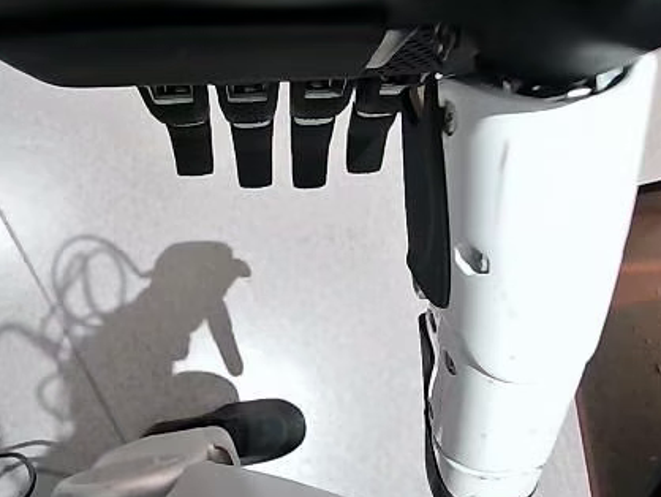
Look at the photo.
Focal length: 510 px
- Give me the depth of the surface at (79, 277). Tell me briefly.
- Roughly 567 mm from the viewpoint.
- Give me the depth of the surface at (638, 412). Tell me briefly.
- Roughly 674 mm from the viewpoint.
- Give me the depth of the surface at (404, 382). Tell me briefly.
- Roughly 621 mm from the viewpoint.
- Give me the depth of the surface at (127, 187). Tell me briefly.
- Roughly 593 mm from the viewpoint.
- Give me the depth of the surface at (615, 450). Tell me briefly.
- Roughly 662 mm from the viewpoint.
- Give me the depth of the surface at (290, 409). Tell me briefly.
- Roughly 588 mm from the viewpoint.
- From the camera, how far is the surface at (128, 318)? Tell me briefly.
- 572 mm or so.
- What's the 3D distance the surface at (290, 409) to the surface at (127, 187)? Tell me briefly.
- 322 mm or so.
